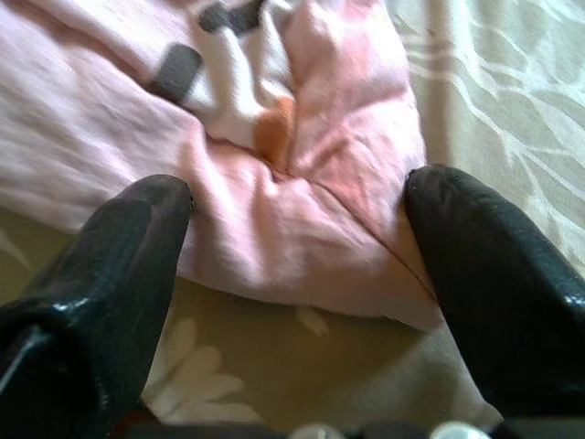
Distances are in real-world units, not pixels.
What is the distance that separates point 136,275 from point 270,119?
59mm

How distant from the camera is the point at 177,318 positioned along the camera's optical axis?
10.7 cm

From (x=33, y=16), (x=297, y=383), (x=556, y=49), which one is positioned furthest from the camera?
(x=556, y=49)

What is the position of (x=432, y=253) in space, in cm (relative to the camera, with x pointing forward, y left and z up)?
(8.7, -3.4, -0.9)

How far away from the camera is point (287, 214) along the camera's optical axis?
9.1 centimetres

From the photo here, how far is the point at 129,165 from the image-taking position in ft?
0.302

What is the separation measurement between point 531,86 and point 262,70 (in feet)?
0.326

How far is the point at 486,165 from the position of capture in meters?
0.119

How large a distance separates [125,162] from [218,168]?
23 millimetres

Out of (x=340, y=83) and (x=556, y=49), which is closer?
(x=340, y=83)

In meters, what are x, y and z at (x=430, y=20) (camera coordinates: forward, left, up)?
(0.134, -0.053, 0.072)

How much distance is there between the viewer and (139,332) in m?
0.067

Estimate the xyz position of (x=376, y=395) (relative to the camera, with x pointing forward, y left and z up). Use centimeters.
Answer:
(10.0, -2.4, -4.9)

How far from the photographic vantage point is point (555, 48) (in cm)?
13.8

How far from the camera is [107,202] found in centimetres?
7.8

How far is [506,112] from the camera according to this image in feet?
0.414

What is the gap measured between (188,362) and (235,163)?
0.060 m

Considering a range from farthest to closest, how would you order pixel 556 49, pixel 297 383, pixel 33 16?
pixel 556 49 → pixel 297 383 → pixel 33 16

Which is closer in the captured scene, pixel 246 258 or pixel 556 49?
pixel 246 258

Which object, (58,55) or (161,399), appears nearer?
(58,55)

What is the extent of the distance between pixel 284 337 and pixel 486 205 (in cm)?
6.4

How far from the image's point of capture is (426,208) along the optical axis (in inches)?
3.48
